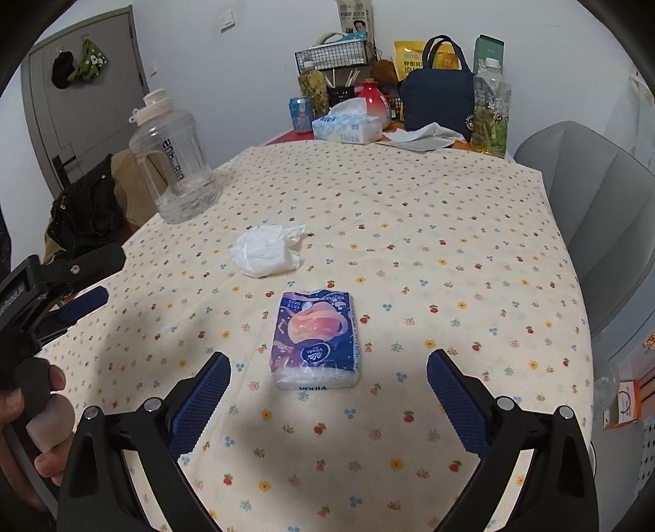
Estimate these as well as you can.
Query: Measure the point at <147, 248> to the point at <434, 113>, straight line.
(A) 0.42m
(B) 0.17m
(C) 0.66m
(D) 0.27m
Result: C
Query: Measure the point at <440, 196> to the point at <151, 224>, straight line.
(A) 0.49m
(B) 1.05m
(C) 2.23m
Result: A
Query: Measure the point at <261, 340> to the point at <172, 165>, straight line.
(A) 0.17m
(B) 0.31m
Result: B
